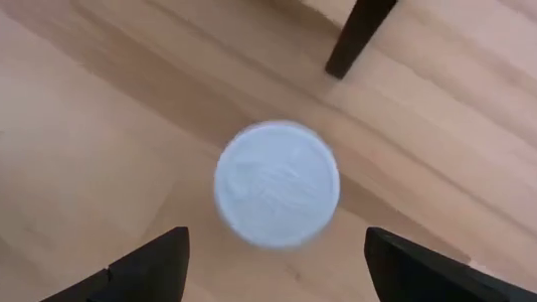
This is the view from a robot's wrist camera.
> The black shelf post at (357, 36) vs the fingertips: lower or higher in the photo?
higher
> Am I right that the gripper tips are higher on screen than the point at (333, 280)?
yep
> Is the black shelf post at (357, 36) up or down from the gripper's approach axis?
up
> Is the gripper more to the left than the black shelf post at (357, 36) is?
yep
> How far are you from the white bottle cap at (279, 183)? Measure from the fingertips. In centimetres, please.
roughly 2.2 cm
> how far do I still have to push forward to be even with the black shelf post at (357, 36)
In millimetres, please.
roughly 52 mm
